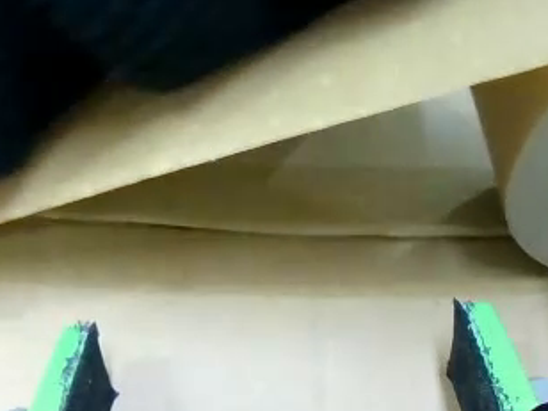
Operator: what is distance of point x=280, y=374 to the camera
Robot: around 14.9 centimetres
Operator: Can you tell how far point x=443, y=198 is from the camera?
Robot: around 18.0 centimetres
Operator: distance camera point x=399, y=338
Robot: around 15.4 centimetres
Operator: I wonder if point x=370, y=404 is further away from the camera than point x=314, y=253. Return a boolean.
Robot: false
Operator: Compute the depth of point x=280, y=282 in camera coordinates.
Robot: around 16.5 centimetres
